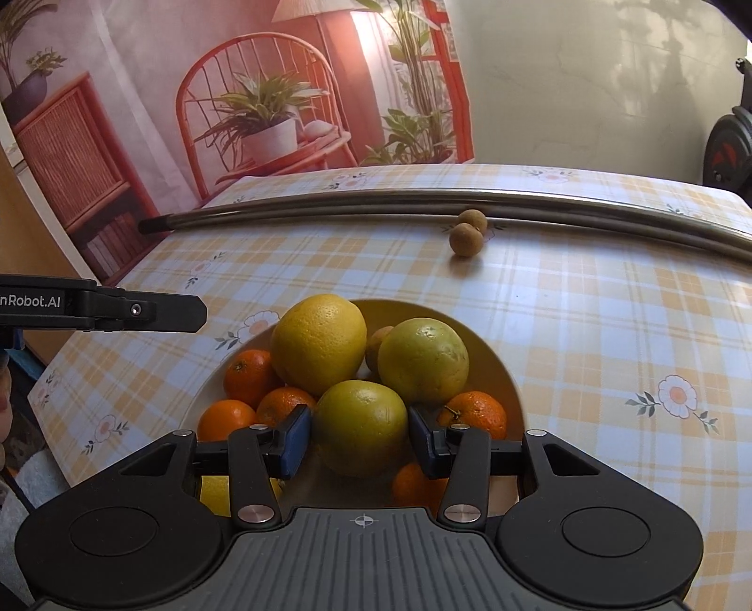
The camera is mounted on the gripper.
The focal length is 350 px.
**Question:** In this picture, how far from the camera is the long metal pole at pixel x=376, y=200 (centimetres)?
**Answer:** Roughly 34.2 cm

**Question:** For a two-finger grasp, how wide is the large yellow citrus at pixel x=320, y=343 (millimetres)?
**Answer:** Roughly 52 mm

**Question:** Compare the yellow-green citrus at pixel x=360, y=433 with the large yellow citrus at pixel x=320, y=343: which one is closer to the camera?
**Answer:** The yellow-green citrus

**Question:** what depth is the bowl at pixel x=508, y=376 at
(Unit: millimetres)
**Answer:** Roughly 160 mm

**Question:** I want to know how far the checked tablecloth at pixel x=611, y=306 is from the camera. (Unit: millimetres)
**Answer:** Roughly 200 mm

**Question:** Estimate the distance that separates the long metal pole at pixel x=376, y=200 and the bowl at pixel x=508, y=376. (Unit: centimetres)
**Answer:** Roughly 24.5 cm

